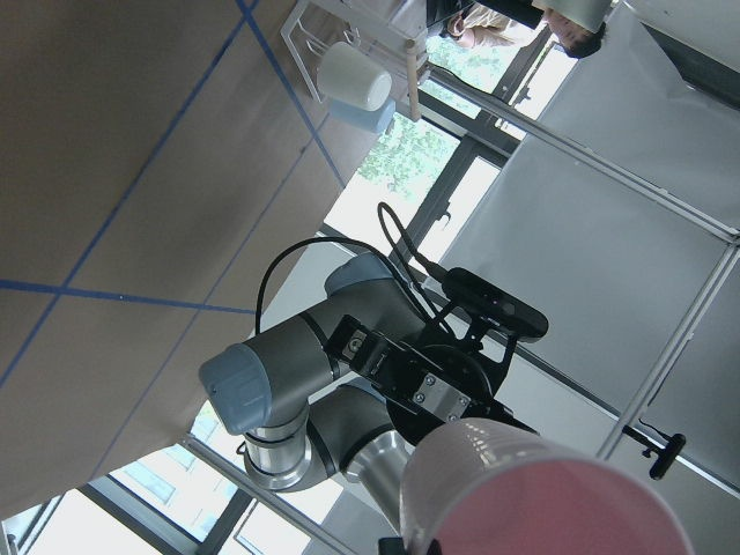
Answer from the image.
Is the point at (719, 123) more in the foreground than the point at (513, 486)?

no

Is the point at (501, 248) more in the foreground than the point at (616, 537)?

no

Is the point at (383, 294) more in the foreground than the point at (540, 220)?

yes

